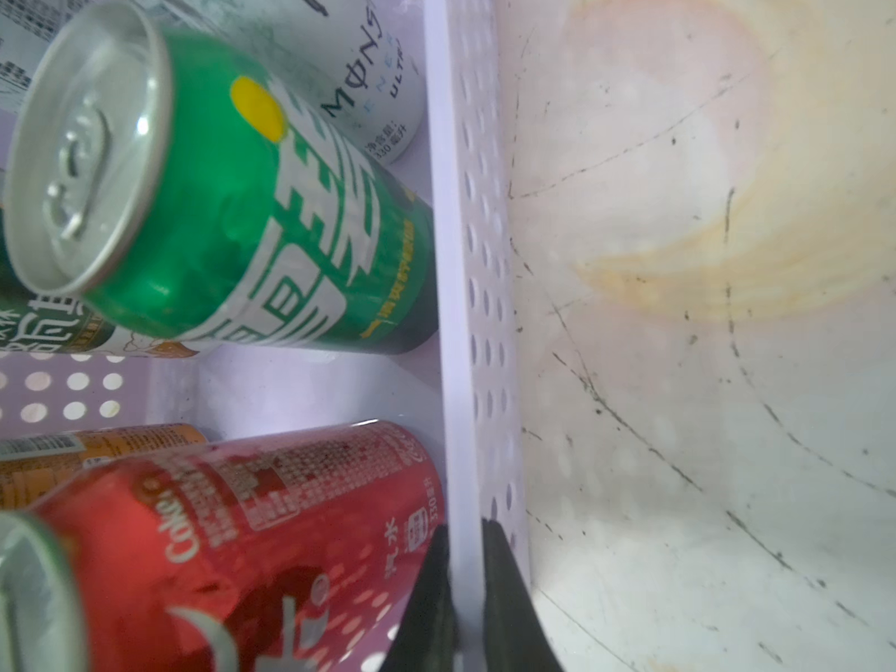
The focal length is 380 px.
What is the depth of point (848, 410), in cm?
11.3
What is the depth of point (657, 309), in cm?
13.6
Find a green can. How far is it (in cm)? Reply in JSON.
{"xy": [194, 204], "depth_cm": 7.4}
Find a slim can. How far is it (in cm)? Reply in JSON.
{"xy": [52, 327], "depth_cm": 15.2}
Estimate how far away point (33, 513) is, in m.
0.074
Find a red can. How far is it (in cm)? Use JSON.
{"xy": [153, 554], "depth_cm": 7.3}
